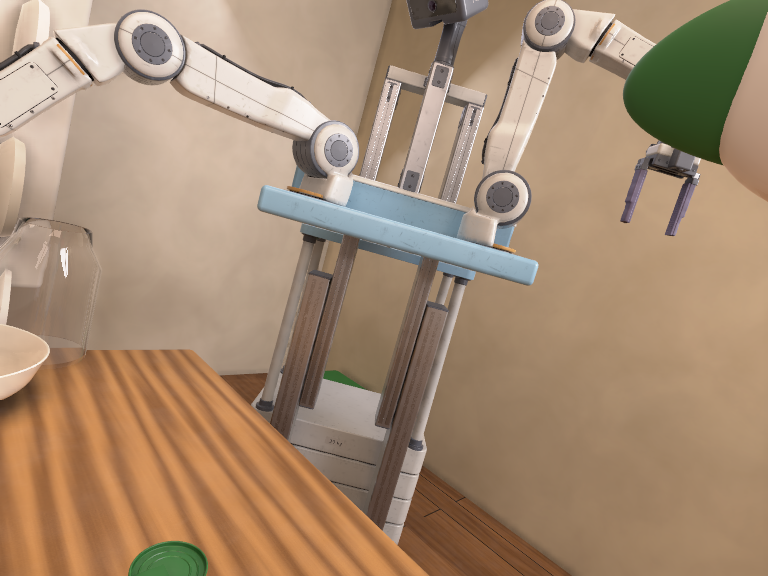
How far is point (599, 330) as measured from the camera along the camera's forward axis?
1.87m

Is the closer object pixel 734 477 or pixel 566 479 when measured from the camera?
pixel 734 477

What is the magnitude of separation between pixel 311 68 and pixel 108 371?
2.39 metres

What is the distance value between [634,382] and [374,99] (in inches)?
91.90

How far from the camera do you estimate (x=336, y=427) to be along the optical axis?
4.023 feet

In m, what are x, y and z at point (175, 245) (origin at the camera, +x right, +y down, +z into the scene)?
(-1.161, -0.237, 2.419)

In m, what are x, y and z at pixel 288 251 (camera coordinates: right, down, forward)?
(-0.646, -0.247, 2.941)

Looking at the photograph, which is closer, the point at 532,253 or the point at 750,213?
the point at 750,213

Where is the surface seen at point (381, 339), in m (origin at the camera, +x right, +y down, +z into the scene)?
(-0.016, 0.322, 2.718)

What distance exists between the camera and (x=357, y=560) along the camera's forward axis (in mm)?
542

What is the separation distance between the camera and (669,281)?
1712mm

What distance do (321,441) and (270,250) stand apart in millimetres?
1846

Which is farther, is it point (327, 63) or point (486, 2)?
point (327, 63)

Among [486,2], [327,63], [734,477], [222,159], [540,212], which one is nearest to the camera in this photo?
[486,2]

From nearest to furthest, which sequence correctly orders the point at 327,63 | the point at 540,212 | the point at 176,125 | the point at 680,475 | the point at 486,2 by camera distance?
the point at 486,2 → the point at 680,475 → the point at 540,212 → the point at 176,125 → the point at 327,63

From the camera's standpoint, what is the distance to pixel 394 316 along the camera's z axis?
2664mm

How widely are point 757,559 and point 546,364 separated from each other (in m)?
0.93

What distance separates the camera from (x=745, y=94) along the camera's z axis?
146mm

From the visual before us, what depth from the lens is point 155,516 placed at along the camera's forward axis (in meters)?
0.52

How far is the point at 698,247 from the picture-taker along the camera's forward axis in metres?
1.66

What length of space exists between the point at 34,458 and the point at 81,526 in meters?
0.15

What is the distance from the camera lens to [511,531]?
2039 mm

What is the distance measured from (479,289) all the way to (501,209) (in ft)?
4.87
